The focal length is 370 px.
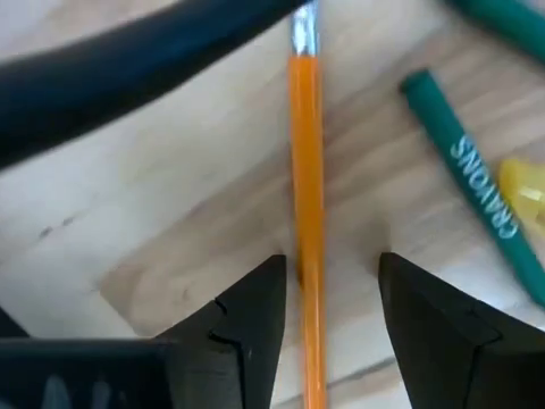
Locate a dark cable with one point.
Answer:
[107, 78]

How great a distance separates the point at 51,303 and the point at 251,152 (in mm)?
82

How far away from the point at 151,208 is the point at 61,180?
0.082ft

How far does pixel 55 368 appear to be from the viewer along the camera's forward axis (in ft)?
0.119

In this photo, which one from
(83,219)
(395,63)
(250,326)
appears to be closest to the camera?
(250,326)

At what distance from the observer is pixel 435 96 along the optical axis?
84mm

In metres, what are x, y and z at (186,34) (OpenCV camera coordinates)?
(-0.019, -0.039, 0.086)

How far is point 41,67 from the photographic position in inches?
3.48

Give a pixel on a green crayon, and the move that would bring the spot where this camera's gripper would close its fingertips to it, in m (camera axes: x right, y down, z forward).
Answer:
[481, 216], offset (0.038, -0.017, -0.013)

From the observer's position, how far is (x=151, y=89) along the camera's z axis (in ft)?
0.302

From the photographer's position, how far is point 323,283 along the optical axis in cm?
10.7

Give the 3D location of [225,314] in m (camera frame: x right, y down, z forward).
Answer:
(-0.009, 0.020, 0.069)

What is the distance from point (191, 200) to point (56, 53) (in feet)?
0.153

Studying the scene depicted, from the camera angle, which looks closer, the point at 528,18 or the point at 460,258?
the point at 528,18

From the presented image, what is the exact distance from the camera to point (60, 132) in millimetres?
94

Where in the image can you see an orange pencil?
[305, 205]

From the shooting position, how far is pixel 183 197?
0.342 ft

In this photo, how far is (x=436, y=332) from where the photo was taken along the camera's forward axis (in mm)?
68

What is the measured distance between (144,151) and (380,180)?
0.208ft

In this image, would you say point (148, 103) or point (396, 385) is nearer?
point (148, 103)
